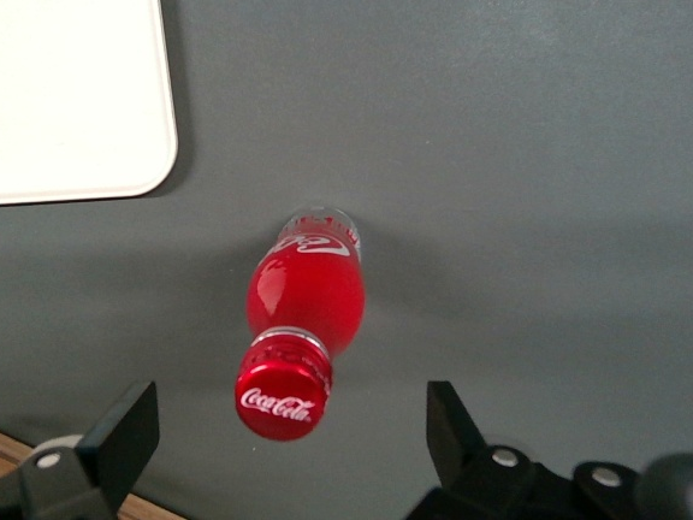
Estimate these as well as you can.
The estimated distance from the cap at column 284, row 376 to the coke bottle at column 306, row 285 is 0.053m.
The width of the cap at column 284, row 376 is 0.026m.
